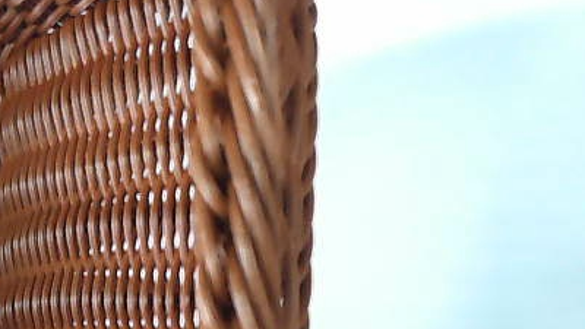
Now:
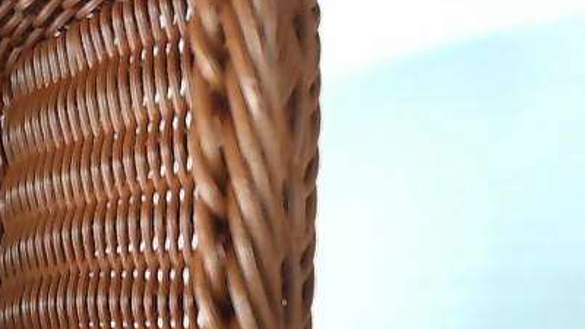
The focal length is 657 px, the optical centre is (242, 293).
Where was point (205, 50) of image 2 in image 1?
moved
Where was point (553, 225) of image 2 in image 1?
out of view
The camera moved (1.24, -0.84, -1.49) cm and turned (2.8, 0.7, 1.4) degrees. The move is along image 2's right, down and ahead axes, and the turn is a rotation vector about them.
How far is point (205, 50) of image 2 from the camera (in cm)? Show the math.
In image 1: it moved, so can't triangulate
Depth by eye ~ 11.1 cm
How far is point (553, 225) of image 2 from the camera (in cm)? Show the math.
In image 1: out of view, so can't triangulate
Depth by eye ~ 28.9 cm
